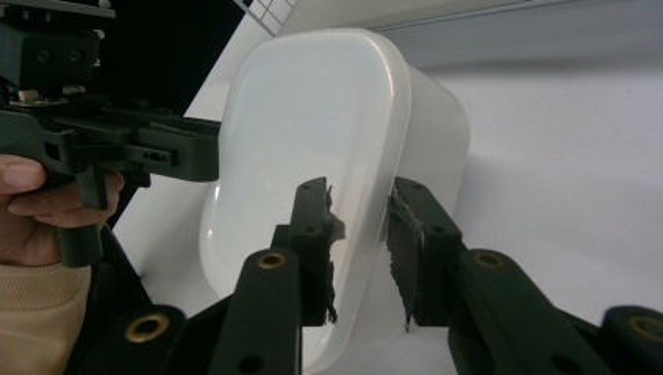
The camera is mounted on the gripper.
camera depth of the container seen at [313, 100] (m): 0.130
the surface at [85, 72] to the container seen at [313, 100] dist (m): 0.156
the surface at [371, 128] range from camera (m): 0.097
